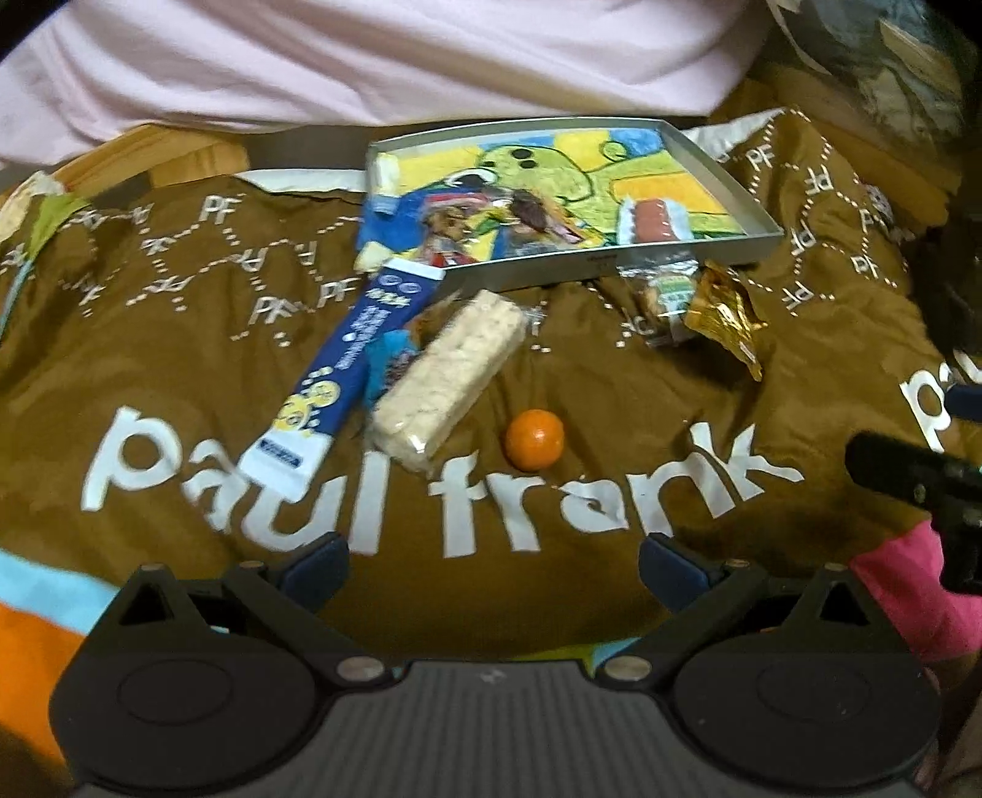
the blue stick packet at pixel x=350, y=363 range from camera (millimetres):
252
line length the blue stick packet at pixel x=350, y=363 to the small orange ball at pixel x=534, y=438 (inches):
4
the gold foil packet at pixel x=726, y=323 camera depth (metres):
0.26
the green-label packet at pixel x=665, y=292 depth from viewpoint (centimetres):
30
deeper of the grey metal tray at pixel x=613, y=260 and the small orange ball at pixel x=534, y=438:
grey metal tray
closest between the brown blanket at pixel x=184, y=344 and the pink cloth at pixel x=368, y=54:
brown blanket
